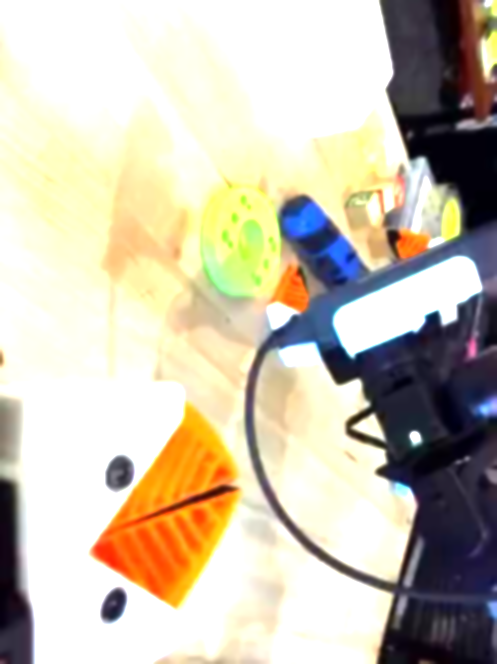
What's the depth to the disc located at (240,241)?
about 44.1 cm

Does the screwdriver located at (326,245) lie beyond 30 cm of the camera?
yes

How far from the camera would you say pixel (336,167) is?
about 58.0 cm

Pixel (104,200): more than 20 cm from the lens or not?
yes

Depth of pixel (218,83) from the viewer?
about 41.6 cm

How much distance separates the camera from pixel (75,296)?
about 32.1 cm

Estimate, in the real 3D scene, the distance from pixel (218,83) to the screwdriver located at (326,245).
about 17.5 cm

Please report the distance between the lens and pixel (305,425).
about 56.6 cm

